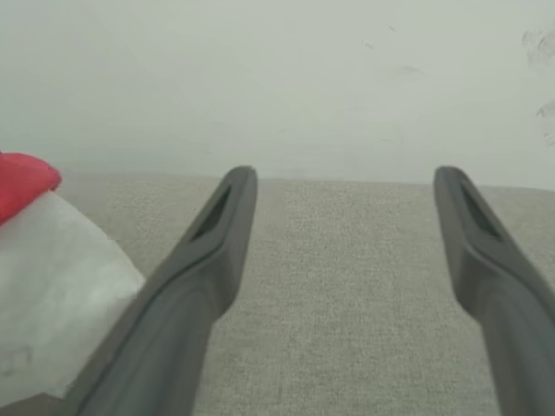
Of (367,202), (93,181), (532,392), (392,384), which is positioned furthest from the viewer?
(93,181)

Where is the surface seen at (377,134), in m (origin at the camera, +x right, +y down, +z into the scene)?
(0.136, -0.101, 0.600)

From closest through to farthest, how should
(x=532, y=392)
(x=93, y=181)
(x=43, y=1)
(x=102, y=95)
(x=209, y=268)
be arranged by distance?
(x=532, y=392) < (x=209, y=268) < (x=93, y=181) < (x=43, y=1) < (x=102, y=95)

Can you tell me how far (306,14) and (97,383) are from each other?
53.0 cm

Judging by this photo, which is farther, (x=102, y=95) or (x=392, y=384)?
(x=102, y=95)

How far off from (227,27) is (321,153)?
0.208m

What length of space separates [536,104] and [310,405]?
51.3 centimetres

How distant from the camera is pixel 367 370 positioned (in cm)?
25.0

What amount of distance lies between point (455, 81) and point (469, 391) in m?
0.427

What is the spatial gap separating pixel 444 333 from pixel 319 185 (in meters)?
0.206

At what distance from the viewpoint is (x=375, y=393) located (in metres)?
0.238

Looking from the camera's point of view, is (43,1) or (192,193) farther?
(43,1)

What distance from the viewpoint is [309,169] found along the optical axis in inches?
25.20

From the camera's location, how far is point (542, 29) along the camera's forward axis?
49.8cm

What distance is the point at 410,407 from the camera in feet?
0.759

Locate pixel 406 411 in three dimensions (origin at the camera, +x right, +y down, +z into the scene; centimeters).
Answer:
(6.5, 10.2, 22.9)

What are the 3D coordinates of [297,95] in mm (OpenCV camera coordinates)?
(26, -149, 584)

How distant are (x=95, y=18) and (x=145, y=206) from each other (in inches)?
11.91

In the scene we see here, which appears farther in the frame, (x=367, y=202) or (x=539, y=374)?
(x=367, y=202)

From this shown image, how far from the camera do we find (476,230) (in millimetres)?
83

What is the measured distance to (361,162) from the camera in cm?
62.7

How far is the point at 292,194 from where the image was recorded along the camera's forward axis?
0.420 meters

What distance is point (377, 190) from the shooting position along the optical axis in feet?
1.418
